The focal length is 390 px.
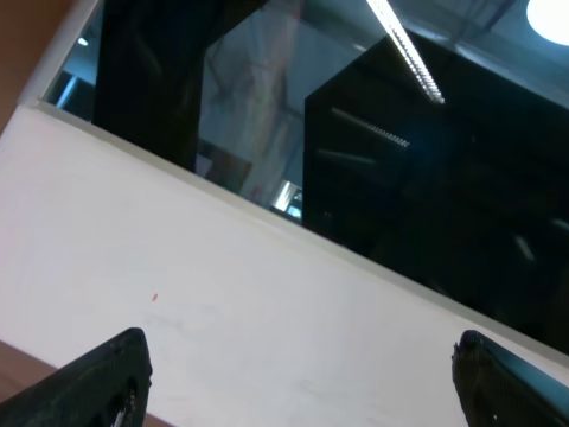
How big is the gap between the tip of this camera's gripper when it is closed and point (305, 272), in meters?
0.541

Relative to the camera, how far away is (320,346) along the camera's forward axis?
0.622 meters

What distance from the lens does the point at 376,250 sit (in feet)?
2.195

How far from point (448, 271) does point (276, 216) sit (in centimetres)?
31.8

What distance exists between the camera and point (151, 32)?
69.5cm

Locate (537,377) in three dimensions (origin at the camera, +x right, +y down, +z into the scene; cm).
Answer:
(4.6, 3.0, 6.7)

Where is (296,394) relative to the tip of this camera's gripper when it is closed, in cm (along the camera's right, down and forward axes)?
(1.7, 25.7, 52.1)

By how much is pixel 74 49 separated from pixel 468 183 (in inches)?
29.02

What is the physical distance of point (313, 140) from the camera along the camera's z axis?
0.681 metres

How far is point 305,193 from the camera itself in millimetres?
676

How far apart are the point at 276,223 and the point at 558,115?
0.548m

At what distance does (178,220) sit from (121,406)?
0.573 metres

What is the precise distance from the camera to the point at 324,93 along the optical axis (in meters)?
0.685

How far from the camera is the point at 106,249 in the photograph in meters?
0.639

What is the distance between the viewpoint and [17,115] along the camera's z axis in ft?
2.142

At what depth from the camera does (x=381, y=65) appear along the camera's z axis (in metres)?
0.684

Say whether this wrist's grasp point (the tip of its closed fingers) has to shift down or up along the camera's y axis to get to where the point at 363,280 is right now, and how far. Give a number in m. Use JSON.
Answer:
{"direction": "down", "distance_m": 0.076}

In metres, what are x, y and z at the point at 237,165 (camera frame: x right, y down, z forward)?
(-0.081, -0.084, 0.681)

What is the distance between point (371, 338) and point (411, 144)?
1.127ft

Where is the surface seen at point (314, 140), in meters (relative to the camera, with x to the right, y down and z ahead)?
(0.055, -0.129, 0.681)

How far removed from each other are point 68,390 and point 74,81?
757mm

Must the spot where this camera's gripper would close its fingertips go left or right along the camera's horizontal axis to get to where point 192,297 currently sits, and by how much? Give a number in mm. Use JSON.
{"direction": "left", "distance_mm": 151}
